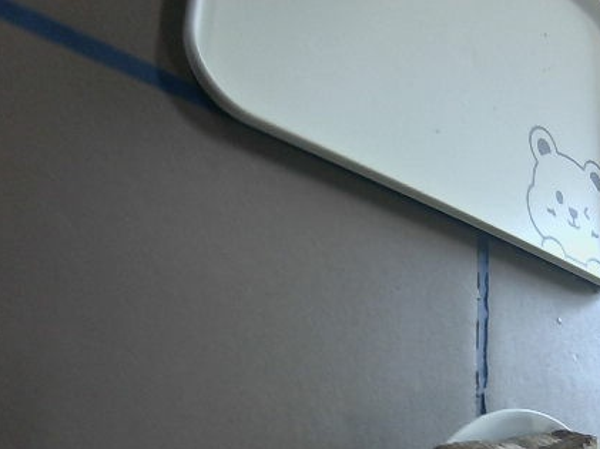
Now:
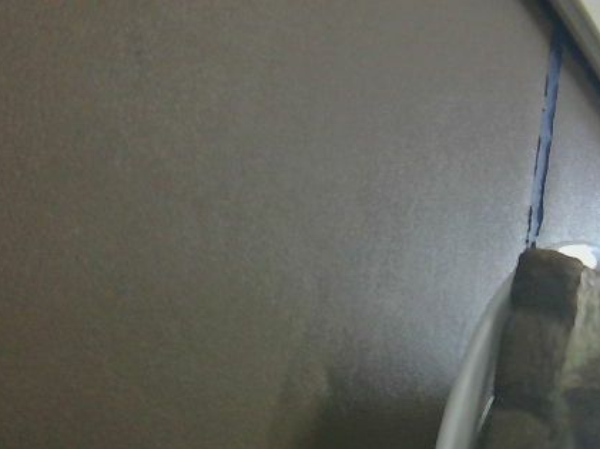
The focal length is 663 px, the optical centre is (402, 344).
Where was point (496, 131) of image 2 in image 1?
[442, 336]
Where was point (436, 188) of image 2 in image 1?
[405, 397]
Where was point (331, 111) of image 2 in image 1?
[333, 390]
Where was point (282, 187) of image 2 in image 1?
[313, 447]
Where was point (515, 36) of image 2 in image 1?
[447, 262]
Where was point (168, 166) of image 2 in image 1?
out of view
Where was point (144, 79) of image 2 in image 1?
[240, 431]
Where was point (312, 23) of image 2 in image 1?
[314, 347]
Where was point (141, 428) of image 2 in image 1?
out of view
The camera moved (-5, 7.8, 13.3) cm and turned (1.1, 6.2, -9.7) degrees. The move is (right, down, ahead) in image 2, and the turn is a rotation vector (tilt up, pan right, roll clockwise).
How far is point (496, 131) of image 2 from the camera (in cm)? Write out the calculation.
Same point in image 1: (442, 336)
Lens distortion: small
Without the rotation = (442, 336) rotated by (-1.1, -6.2, 9.7) degrees = (370, 349)
Shift in y = 349 - 131 = 218 px
Pixels from centre = 349 - 344 = 5 px
Depth = (focal length * move down - pixels from centre * move ahead) / shift = (663 * 7.8 - 5 * 13.3) / 218 = (5171.4 - 66.5) / 218 = 5104.9 / 218 = 23.4 cm
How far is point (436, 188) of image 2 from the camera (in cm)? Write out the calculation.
Same point in image 1: (405, 397)
Lens distortion: small
Without the rotation = (405, 397) rotated by (-1.1, -6.2, 9.7) degrees = (323, 404)
Shift in y = 404 - 188 = 216 px
Pixels from centre = 404 - 344 = 60 px
Depth = (focal length * move down - pixels from centre * move ahead) / shift = (663 * 7.8 - 60 * 13.3) / 216 = (5171.4 - 798) / 216 = 4373.4 / 216 = 20.2 cm
